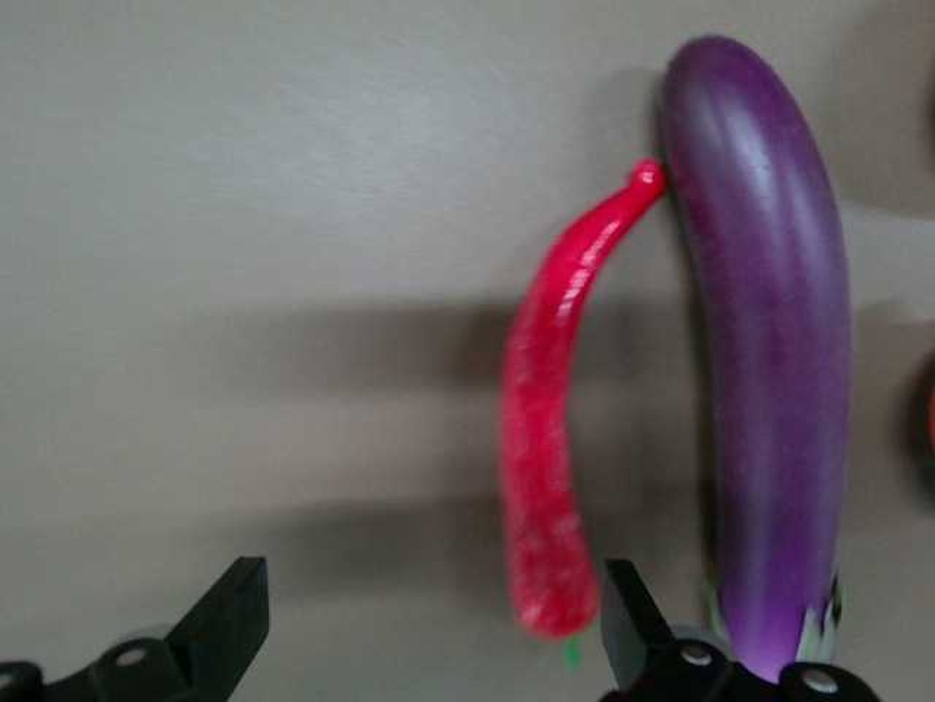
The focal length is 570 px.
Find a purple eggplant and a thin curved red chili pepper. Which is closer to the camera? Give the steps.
Purple eggplant: pixel (751, 186), depth ≈ 15.6 cm
Thin curved red chili pepper: pixel (552, 585), depth ≈ 19.5 cm
Depths: 15.6 < 19.5
Answer: purple eggplant
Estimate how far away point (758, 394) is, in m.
0.172
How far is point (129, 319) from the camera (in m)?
0.186
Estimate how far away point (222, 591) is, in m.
0.129
